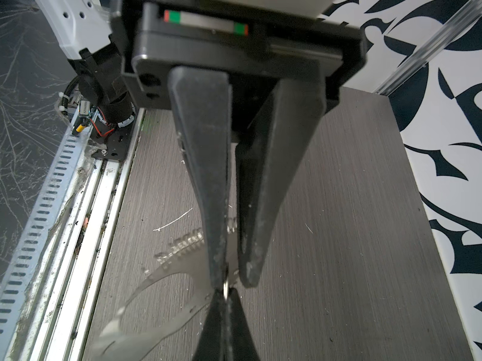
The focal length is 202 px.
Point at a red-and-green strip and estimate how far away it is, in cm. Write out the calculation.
Position in the image: (205, 21)
Edges: (164, 15), (248, 29)
Size in pixels = sqrt((248 - 164)**2 + (29 - 15)**2) = 85 px
True size ~ 2.9 cm
Distance from the camera = focal length * true size / size in pixels = 202 * 2.9 / 85 = 6.9 cm
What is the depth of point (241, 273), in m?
0.096
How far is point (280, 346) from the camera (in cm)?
33.4
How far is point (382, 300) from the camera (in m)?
0.401
